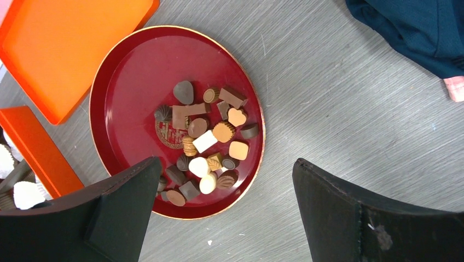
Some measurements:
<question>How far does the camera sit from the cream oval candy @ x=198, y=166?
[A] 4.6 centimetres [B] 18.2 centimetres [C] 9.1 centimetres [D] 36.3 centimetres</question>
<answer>[D] 36.3 centimetres</answer>
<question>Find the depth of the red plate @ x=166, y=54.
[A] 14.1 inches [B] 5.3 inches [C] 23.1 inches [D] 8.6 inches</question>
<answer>[A] 14.1 inches</answer>
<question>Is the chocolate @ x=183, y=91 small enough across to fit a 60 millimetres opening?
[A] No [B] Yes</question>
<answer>[B] Yes</answer>
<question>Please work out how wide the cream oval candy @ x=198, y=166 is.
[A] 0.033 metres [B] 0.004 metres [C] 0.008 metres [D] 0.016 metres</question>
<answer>[A] 0.033 metres</answer>
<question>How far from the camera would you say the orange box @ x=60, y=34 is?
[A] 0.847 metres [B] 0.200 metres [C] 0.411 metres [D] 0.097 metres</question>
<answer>[C] 0.411 metres</answer>
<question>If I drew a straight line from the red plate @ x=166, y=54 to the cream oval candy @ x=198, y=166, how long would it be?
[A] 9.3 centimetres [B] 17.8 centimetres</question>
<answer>[B] 17.8 centimetres</answer>
